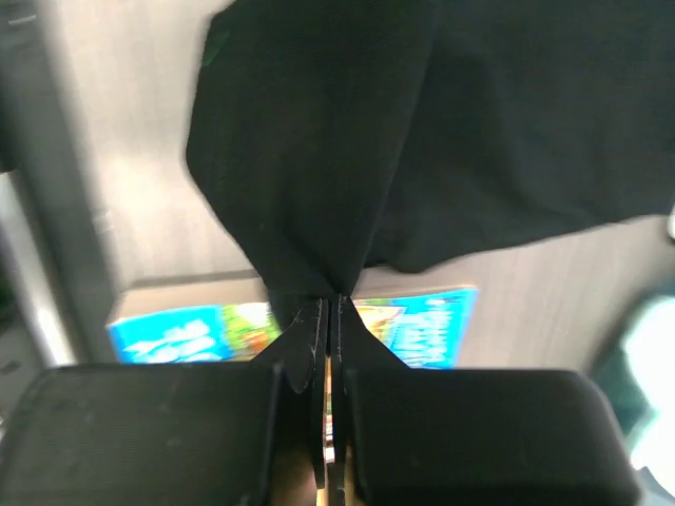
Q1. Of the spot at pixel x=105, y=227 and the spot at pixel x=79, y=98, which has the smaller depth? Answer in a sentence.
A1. Depth-wise, of the spot at pixel x=105, y=227 and the spot at pixel x=79, y=98, the nearer is the spot at pixel x=79, y=98.

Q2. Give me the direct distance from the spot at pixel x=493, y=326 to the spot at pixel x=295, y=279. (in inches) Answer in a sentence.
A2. The segment joining the spot at pixel x=493, y=326 and the spot at pixel x=295, y=279 has a length of 7.7 in.

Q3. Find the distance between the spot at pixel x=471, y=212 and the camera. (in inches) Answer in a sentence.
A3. Seen from the camera, the spot at pixel x=471, y=212 lies at a depth of 9.6 in.

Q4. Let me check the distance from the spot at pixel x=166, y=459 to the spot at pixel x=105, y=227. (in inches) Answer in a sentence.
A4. The estimated distance from the spot at pixel x=105, y=227 to the spot at pixel x=166, y=459 is 8.7 in.

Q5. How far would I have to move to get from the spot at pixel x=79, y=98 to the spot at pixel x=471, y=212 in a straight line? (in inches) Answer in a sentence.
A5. In the real scene, the spot at pixel x=79, y=98 and the spot at pixel x=471, y=212 are separated by 8.3 in, point to point.

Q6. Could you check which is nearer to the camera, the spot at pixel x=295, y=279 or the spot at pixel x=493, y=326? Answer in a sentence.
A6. From the camera's viewpoint, the closer of the spot at pixel x=295, y=279 and the spot at pixel x=493, y=326 is the spot at pixel x=295, y=279.

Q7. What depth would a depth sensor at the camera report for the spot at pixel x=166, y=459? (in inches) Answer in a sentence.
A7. The spot at pixel x=166, y=459 is at a depth of 1.2 in.

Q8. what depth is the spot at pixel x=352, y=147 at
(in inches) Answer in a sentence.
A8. The distance from the camera to the spot at pixel x=352, y=147 is 7.2 in.

